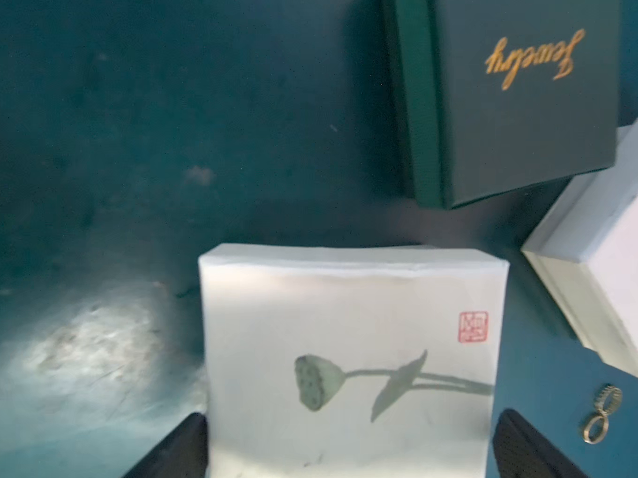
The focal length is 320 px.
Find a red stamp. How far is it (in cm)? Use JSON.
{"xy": [474, 319], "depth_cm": 9.5}
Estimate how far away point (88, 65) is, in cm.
9.7
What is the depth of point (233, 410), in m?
0.089
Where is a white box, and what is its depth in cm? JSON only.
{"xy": [352, 341], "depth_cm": 9.4}
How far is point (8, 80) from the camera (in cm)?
9.1
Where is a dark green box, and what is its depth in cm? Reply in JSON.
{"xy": [502, 60], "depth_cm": 10.7}
